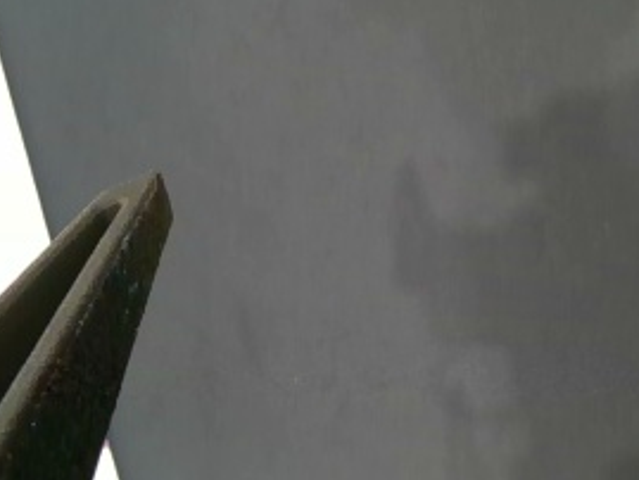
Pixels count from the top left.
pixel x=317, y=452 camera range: 36.4 centimetres
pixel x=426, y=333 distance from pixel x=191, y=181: 12.6 centimetres
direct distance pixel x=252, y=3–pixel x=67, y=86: 9.9 centimetres
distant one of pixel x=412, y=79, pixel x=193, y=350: pixel x=193, y=350
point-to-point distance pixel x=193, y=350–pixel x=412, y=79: 16.4 centimetres
